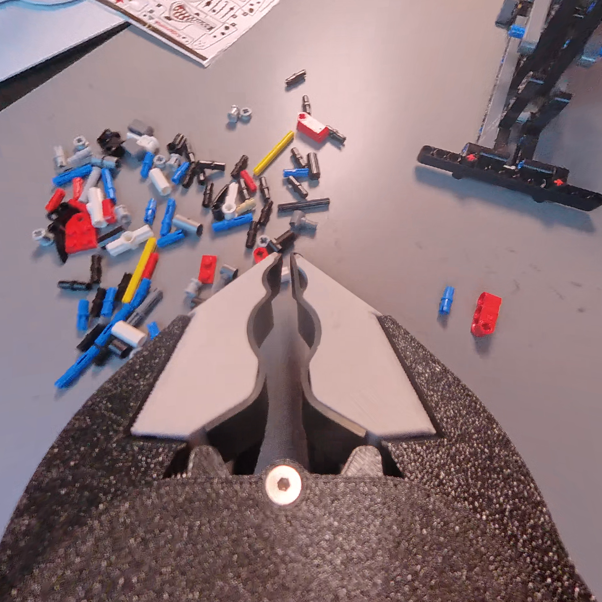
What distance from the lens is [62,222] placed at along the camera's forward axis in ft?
0.57

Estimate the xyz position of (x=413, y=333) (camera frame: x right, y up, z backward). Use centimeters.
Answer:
(5.9, -1.6, -16.2)

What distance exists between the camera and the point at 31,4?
0.757ft

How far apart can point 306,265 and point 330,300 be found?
2.6 centimetres

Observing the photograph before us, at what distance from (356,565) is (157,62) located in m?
0.30

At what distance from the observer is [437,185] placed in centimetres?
19.0

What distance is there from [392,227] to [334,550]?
0.537ft

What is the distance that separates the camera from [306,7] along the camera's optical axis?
0.779 ft

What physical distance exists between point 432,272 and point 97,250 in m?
0.19

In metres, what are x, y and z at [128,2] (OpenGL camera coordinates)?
(-0.134, 0.234, -0.230)

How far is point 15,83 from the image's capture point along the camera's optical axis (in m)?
0.21

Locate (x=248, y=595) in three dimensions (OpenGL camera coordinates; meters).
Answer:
(-0.007, -0.039, -0.042)

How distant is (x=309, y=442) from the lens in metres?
0.14

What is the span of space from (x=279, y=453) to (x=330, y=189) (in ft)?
0.49

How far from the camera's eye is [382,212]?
0.18 meters

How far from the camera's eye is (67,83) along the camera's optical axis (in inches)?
8.36

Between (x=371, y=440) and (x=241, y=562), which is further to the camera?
(x=371, y=440)

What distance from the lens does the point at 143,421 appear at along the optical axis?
0.218ft

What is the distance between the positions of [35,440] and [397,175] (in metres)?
0.24
